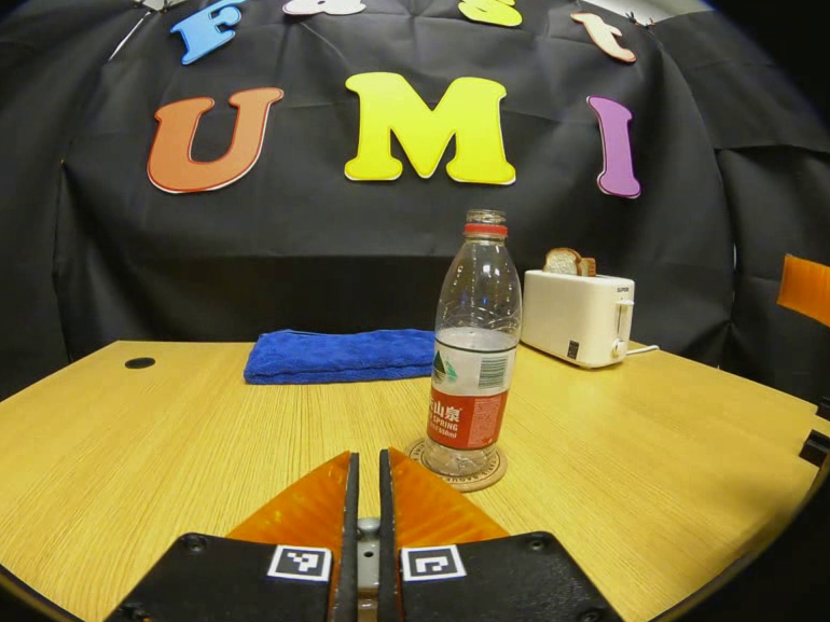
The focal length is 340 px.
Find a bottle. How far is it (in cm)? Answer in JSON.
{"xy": [481, 293], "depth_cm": 20.6}
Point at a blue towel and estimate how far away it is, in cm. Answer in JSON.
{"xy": [294, 358], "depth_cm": 44.9}
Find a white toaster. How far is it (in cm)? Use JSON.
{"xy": [577, 306], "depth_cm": 47.5}
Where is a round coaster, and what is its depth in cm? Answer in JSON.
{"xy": [476, 482], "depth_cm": 22.5}
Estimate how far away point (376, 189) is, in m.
0.604
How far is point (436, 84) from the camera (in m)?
0.577
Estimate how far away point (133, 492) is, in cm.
17.9
